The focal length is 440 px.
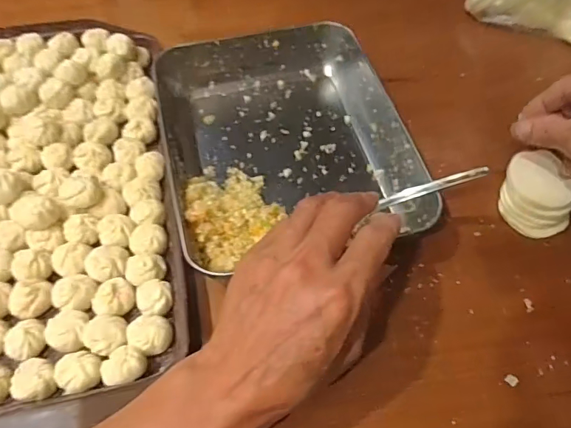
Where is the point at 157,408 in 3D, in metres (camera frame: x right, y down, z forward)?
(-0.070, 0.107, 0.233)

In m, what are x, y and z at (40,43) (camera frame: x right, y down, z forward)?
(-0.242, -0.167, 0.463)

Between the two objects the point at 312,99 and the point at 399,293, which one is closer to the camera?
the point at 399,293

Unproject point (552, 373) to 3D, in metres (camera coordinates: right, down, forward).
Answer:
(0.195, 0.116, 0.300)

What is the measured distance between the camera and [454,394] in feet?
0.958

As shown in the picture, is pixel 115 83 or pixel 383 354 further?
pixel 115 83

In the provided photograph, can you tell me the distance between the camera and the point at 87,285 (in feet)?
1.047

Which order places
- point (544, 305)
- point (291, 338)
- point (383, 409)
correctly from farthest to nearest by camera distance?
point (544, 305)
point (383, 409)
point (291, 338)

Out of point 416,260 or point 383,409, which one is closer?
point 383,409

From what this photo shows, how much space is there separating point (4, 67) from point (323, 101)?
30.8cm

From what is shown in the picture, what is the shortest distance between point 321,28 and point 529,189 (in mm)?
254

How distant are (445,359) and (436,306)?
0.042 metres

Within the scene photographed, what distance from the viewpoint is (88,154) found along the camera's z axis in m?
0.392

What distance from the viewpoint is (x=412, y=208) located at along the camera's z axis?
363mm

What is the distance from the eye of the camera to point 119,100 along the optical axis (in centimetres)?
43.6

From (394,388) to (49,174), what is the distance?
1.059 feet

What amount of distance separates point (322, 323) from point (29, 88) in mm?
371

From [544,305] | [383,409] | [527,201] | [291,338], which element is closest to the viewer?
[291,338]

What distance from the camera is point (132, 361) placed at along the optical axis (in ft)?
0.915

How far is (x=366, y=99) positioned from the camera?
42.1cm

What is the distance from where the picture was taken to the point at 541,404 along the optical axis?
0.288m

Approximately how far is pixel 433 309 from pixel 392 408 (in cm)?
8.4

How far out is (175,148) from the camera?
1.262ft
